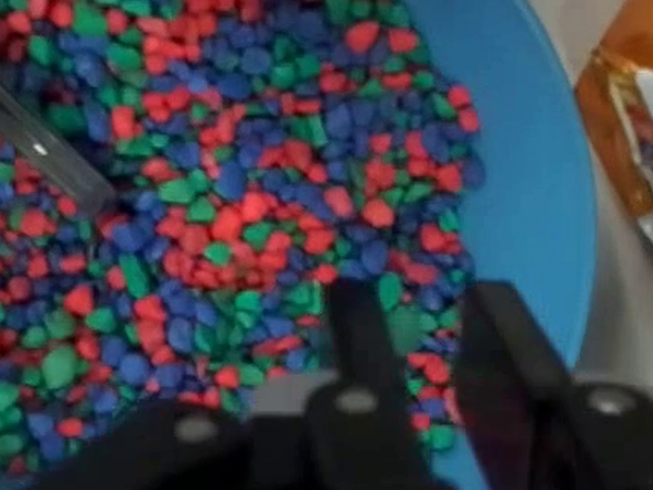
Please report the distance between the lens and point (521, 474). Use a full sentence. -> Point (521, 474) lies at roughly 0.149 m from the camera.
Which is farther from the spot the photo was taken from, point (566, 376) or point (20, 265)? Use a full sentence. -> Of point (566, 376) and point (20, 265), the more distant from the viewpoint is point (20, 265).
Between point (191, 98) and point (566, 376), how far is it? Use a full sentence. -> Taking depth into account, point (566, 376) and point (191, 98) are 0.147 m apart.
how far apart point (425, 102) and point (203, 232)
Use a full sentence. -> The distance from point (425, 102) to point (203, 232) is 0.069 m.
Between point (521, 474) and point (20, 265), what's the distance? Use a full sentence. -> The distance separating point (521, 474) and point (20, 265) is roughly 0.150 m.
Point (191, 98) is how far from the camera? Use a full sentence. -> Point (191, 98) lies at roughly 0.268 m from the camera.
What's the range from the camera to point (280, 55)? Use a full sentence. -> Relative to the camera, point (280, 55) sits at a depth of 0.275 m.
